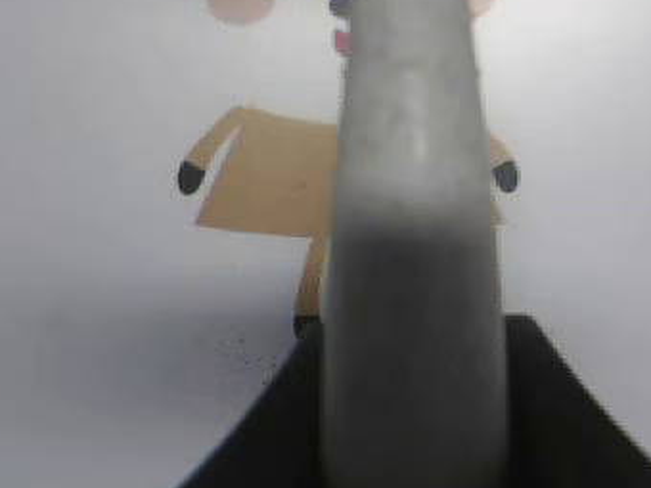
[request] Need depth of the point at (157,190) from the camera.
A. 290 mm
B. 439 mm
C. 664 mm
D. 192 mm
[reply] D
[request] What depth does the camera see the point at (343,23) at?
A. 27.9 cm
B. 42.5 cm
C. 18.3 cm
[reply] C
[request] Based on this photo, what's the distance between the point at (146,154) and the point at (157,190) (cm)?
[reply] 0.8 cm.
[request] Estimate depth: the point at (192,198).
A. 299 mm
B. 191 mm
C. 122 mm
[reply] B
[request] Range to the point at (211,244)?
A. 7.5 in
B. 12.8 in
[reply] A
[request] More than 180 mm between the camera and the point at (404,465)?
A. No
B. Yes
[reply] A
